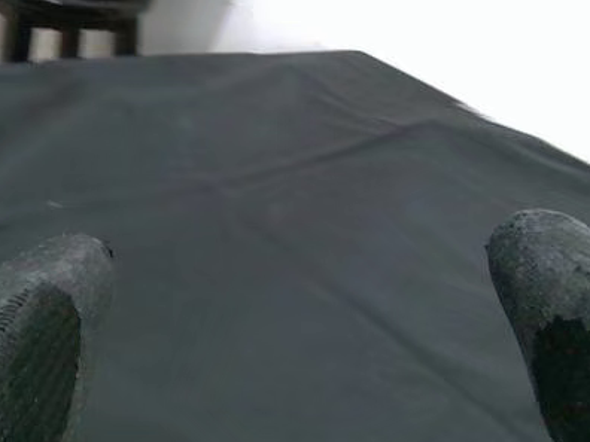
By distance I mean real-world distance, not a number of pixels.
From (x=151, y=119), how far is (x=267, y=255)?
0.134 meters

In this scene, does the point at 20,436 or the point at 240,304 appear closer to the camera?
the point at 20,436

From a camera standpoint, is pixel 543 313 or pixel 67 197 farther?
pixel 67 197

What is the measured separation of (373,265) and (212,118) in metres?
0.158

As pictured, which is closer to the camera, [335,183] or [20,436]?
[20,436]

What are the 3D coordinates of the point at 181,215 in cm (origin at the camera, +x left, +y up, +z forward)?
(5.8, 0.3, 30.4)

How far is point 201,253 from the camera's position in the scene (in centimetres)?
28.5

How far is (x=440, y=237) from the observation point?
0.375 metres

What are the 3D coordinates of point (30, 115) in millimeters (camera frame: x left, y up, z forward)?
(149, 59, 332)

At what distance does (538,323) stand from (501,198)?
400mm

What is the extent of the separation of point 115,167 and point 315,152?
0.494 ft

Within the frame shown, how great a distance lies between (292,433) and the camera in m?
0.217

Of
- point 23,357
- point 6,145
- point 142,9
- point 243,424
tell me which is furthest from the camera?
point 142,9

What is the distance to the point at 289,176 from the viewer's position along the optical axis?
37.8 cm

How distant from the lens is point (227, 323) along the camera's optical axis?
9.88 inches

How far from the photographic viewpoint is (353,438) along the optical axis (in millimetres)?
224

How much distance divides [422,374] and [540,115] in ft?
1.551

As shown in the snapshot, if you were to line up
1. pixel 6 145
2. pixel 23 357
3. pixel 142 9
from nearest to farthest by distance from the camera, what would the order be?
1. pixel 23 357
2. pixel 6 145
3. pixel 142 9

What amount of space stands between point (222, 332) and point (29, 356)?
7.07 inches

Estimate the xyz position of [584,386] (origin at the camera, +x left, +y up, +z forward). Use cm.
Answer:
(-3.4, -1.9, 7.6)

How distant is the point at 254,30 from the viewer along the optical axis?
0.840 meters

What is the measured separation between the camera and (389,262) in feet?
1.087

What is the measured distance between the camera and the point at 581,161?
62.9 cm
